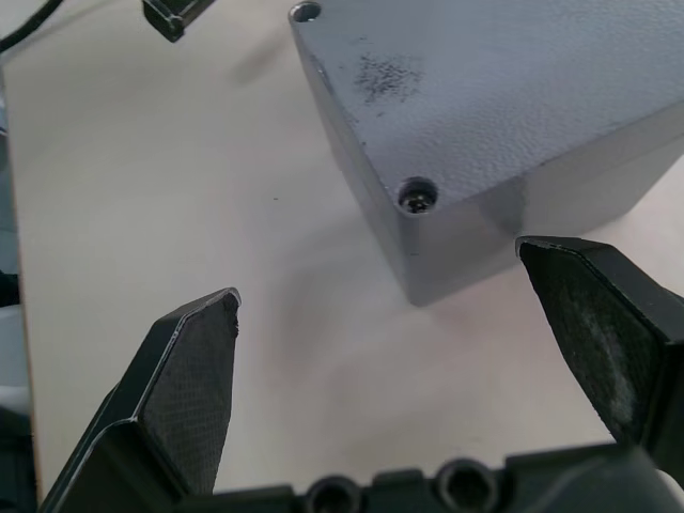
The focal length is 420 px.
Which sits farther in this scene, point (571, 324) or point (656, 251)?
point (656, 251)

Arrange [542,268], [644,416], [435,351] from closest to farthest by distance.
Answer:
[644,416] → [542,268] → [435,351]

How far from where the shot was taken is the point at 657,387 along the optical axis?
6.0 centimetres

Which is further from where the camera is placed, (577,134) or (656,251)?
(656,251)

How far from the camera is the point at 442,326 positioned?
12.5cm

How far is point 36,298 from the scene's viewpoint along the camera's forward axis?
15.7 cm

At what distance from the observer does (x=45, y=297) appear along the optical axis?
0.512ft

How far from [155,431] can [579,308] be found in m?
0.07

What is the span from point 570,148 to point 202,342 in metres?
0.08

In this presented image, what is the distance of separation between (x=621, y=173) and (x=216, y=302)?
9.9 cm

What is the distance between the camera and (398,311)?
0.427 ft

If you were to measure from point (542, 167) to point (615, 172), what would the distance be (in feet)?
0.10

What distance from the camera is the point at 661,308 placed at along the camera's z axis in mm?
61

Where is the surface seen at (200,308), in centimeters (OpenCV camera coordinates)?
(-2.9, 1.1, 8.6)

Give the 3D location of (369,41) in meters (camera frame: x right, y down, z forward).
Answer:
(0.006, -0.048, 0.095)

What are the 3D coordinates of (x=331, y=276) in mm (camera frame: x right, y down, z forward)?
(-4, 8, 140)

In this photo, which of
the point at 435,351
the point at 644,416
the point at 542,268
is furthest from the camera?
the point at 435,351

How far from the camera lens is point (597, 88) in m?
0.08

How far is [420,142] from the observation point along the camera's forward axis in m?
0.08

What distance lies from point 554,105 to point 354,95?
0.04 m

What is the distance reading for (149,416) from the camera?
61mm

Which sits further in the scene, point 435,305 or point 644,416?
point 435,305

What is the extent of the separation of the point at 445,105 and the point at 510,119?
13 millimetres
